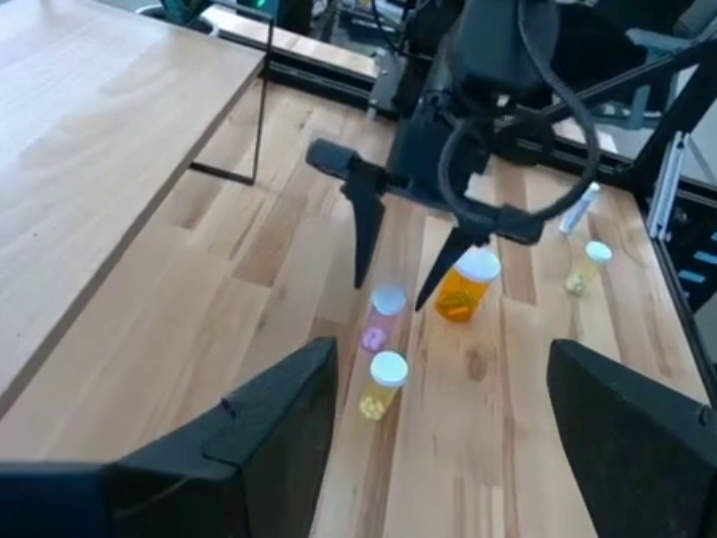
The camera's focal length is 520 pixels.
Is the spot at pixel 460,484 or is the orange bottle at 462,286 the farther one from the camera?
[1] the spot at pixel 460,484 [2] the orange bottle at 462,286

2

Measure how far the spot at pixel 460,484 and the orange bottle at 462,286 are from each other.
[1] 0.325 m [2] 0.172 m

2

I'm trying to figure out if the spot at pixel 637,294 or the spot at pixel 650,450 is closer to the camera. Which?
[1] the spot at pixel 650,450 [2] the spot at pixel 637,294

1

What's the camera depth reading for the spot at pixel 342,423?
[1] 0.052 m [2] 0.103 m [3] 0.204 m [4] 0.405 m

4

